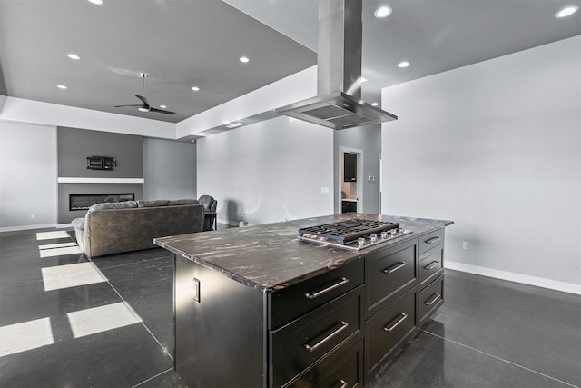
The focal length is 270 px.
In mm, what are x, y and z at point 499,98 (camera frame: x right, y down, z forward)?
(2718, -1238, 3533)

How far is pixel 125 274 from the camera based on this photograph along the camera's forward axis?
3.59 meters

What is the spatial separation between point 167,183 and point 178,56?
20.3ft

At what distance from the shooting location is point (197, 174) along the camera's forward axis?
959 centimetres

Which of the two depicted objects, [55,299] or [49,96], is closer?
[55,299]

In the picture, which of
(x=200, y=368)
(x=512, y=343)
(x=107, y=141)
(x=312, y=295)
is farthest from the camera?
(x=107, y=141)

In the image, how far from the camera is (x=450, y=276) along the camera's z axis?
362 centimetres

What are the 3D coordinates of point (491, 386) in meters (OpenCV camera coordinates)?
(1.22, 1.17, 1.65)

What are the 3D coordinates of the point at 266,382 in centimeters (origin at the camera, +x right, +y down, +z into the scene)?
(-9, 72, 104)

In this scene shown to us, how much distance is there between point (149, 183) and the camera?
9.29 metres

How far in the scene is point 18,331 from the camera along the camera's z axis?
2207 millimetres

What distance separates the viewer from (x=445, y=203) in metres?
4.01

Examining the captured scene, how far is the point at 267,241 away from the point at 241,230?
16.5 inches

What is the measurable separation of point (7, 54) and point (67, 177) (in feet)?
12.8

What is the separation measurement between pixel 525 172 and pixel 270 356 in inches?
153

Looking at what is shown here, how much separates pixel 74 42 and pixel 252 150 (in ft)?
13.1

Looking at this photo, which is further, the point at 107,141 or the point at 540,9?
the point at 107,141

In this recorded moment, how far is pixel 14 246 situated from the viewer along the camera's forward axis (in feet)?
16.5

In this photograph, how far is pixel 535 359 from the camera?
1912mm

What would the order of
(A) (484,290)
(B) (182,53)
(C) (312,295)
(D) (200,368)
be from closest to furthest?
(C) (312,295), (D) (200,368), (A) (484,290), (B) (182,53)

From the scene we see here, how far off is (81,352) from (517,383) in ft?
9.55

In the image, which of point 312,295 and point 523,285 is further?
point 523,285

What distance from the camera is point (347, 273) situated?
1357 mm
